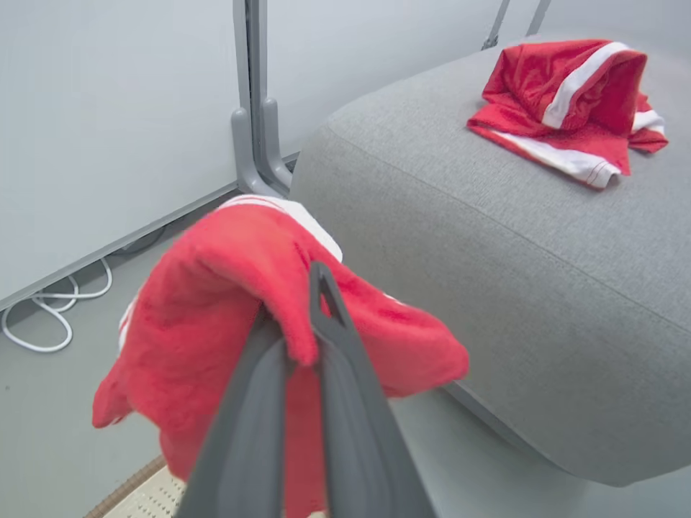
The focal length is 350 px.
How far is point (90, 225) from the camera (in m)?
0.60
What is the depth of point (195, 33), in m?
0.55
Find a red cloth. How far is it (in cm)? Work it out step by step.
Position in the image: (568, 112)
Endpoints: (496, 66), (667, 142)
Size in pixels = sqrt((667 - 496)**2 + (142 - 66)**2) = 187 px
Actual size ~ 20.8 cm
Depth = focal length * actual size / size in pixels = 350 * 20.8 / 187 = 38.9 cm
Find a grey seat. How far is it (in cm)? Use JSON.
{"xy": [597, 290], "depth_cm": 29.9}
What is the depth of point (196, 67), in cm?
58.7
